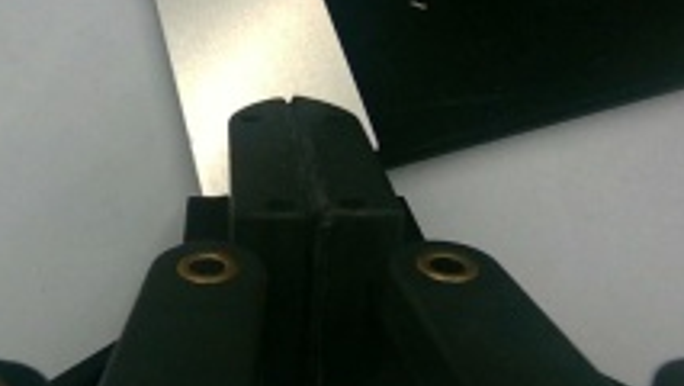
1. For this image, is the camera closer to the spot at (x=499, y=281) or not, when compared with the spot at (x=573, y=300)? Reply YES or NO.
YES.
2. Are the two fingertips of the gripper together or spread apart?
The two fingertips are together.
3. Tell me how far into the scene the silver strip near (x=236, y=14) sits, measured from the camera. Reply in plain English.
Roughly 4.6 inches from the viewpoint.
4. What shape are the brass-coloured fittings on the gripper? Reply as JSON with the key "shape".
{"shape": "ring"}
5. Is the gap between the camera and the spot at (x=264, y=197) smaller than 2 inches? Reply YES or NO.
NO.
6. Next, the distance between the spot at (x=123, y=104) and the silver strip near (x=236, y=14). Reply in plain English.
They're about 1.0 inches apart.
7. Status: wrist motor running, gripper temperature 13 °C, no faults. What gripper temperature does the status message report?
13 °C
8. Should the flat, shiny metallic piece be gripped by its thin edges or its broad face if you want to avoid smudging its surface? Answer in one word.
Edges
